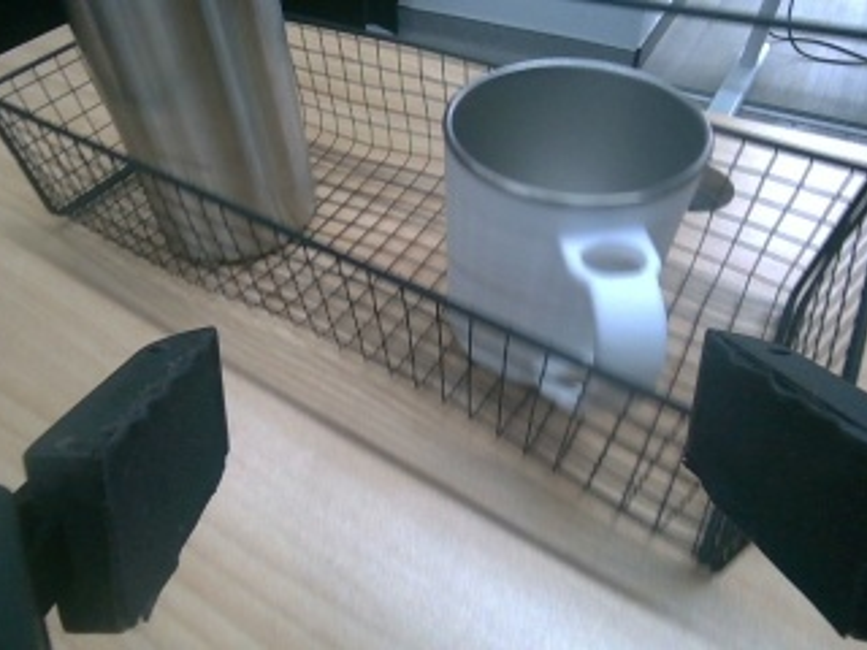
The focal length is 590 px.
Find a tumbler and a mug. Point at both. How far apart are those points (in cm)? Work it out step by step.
Tumbler: pixel (204, 109), depth ≈ 25.2 cm
Mug: pixel (570, 231), depth ≈ 17.2 cm
Difference in the image plane ≈ 14.9 cm
Depth difference = 25.2 − 17.2 = 8.0 cm
Total distance = √(difference in the image plane² + depth difference²) = √(14.9² + 8.0²) = 16.9 cm
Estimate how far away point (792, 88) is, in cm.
156.2
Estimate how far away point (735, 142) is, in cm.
35.8
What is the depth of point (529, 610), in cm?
19.4
